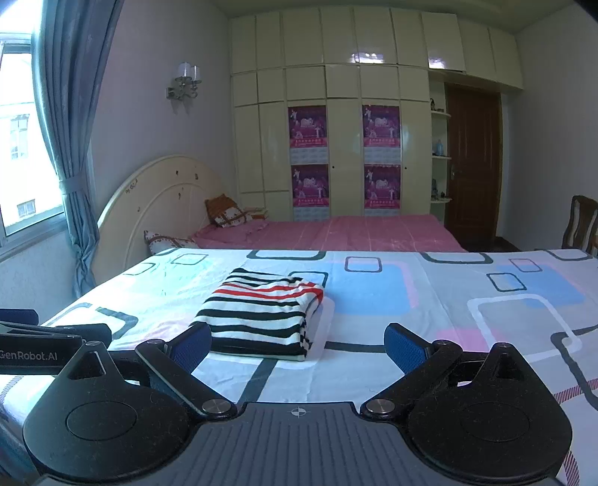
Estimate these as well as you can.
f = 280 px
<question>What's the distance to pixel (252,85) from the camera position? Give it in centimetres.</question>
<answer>~244.8 centimetres</answer>
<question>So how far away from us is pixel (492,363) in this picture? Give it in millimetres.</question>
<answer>~66 millimetres</answer>
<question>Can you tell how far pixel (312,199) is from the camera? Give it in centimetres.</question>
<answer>~282.8 centimetres</answer>
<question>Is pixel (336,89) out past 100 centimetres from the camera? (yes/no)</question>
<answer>yes</answer>
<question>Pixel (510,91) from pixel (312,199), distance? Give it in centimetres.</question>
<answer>~285.8 centimetres</answer>
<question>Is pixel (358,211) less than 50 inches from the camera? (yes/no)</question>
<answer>no</answer>
